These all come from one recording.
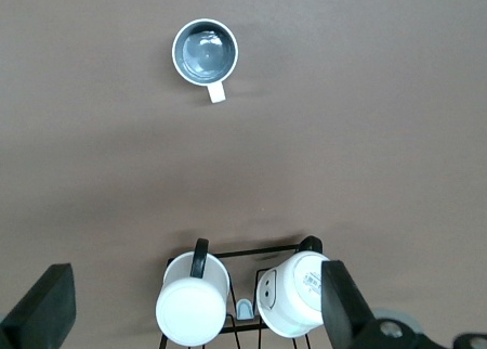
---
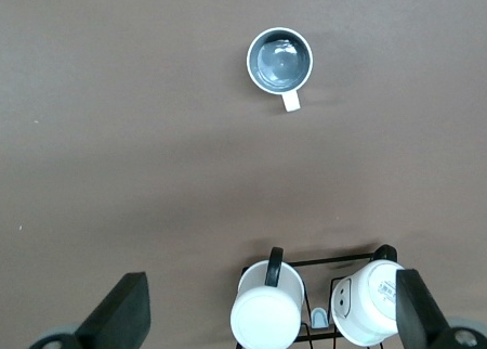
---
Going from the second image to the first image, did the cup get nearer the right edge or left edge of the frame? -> left edge
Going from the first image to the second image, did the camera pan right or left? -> left
